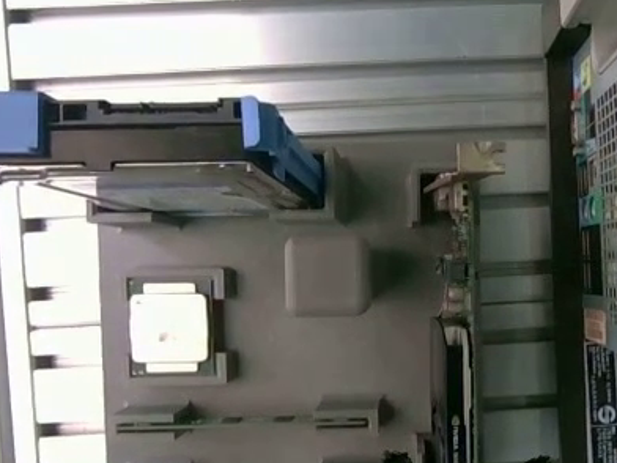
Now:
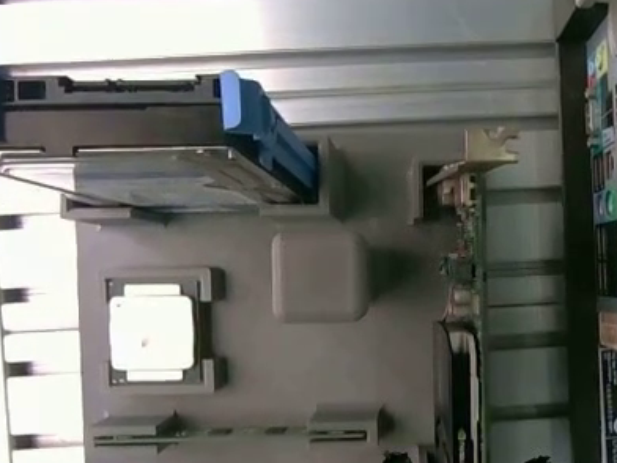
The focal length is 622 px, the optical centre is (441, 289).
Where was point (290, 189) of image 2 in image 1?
[299, 196]
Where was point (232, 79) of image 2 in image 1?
[251, 103]
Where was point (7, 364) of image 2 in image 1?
[33, 357]
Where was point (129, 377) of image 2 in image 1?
[148, 369]
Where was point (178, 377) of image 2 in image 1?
[193, 369]
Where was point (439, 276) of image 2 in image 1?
[436, 275]
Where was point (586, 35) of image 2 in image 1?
[572, 51]
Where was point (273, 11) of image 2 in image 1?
[279, 29]
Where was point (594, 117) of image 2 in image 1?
[579, 128]
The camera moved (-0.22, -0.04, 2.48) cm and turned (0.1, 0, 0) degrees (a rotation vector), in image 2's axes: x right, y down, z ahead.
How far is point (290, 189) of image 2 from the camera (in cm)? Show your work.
Same point in image 1: (299, 196)
Lens distortion: small
With the camera's turn undone = (299, 196) rotated by (-0.1, 0, 0) degrees = (299, 197)
Parallax in x = 299 - 290 = 9 px, too small to triangulate
Depth by eye: about 26.0 cm
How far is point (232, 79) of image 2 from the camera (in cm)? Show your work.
Same point in image 1: (251, 103)
Lens distortion: small
With the camera's turn undone = (251, 103) rotated by (-0.1, 0, 0) degrees = (251, 104)
Parallax in y = 104 - 79 = 25 px
Pixels from centre = 104 - 289 = -185 px
Depth = (focal length * move down - pixels from centre * move ahead) / parallax = (622 * (-0.04) - (-185) * 2.48) / 25 = (-24.88 - (-458.8)) / 25 = 433.92 / 25 = 17.4 cm
